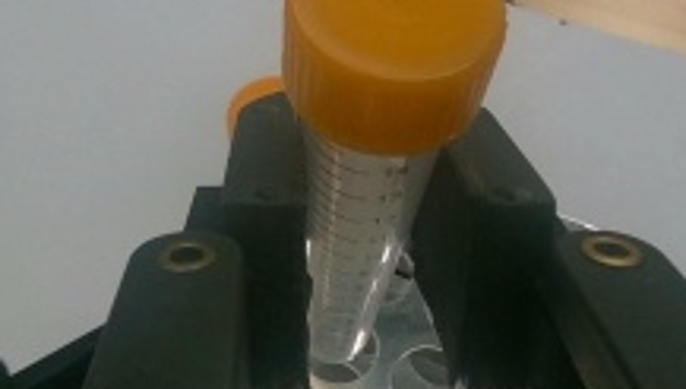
Question: Where along the depth axis is the surface at x=191, y=172, counting from the camera?
Answer: 28.5cm

Question: Depth reading at the surface at x=390, y=175?
Answer: 8.0cm

Question: Range to the surface at x=109, y=387?
Answer: 5.7cm

Question: how far between the surface at x=109, y=387 and the surface at x=605, y=86
Answer: 32.2cm

Question: Checking: how far is the surface at x=289, y=229 from my camera right now?
Answer: 7.9cm

